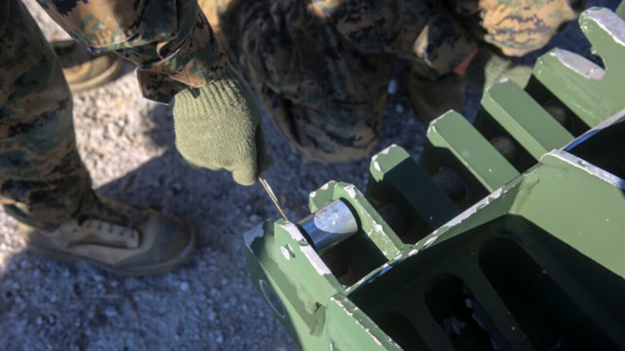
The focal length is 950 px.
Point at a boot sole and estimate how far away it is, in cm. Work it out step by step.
Location: (125, 272)
Opposite edges: (27, 249), (190, 259)
Span in the image = √((190 − 27)² + (259 − 249)²) = 163 px
Actual span ≈ 26.4 cm
Depth = focal length × actual span ÷ span in the image = 950 × 26.4 ÷ 163 = 153.9 cm
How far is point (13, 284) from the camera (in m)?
1.542
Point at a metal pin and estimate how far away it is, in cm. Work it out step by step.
Location: (272, 195)
Opposite edges: (258, 174), (286, 219)
Span in the image = √((286 − 258)² + (219 − 174)²) = 53 px
Actual span ≈ 7.3 cm
Depth = focal length × actual span ÷ span in the image = 950 × 7.3 ÷ 53 = 130.8 cm
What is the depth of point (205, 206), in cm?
162.4
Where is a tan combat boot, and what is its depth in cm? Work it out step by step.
Location: (117, 238)
Opposite edges: (19, 231), (194, 242)
Span in the image = √((194 − 19)² + (242 − 231)²) = 175 px
Actual span ≈ 28.1 cm
Depth = focal length × actual span ÷ span in the image = 950 × 28.1 ÷ 175 = 152.5 cm
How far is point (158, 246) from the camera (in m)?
1.532
